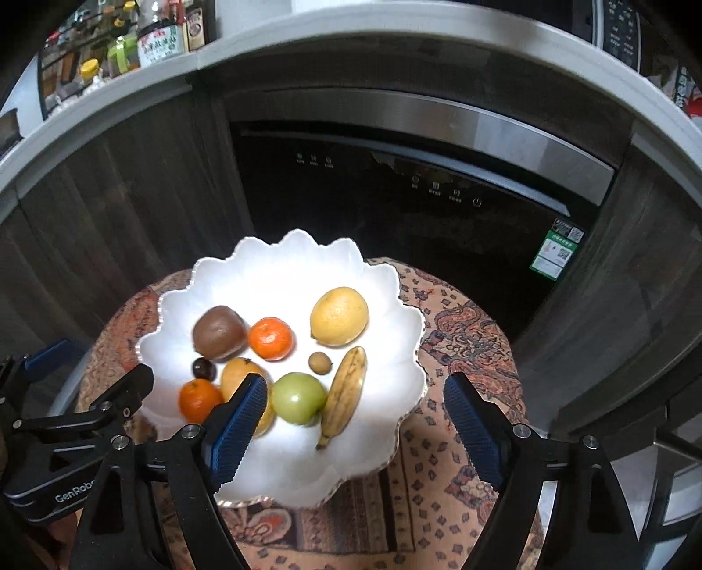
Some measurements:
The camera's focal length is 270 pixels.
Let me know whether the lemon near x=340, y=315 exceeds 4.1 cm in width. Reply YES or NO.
YES

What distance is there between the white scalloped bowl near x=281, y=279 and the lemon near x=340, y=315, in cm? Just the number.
10.3

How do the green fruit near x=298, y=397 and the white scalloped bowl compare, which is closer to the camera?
green fruit

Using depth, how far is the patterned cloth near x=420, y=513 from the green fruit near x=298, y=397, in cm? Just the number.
15.4

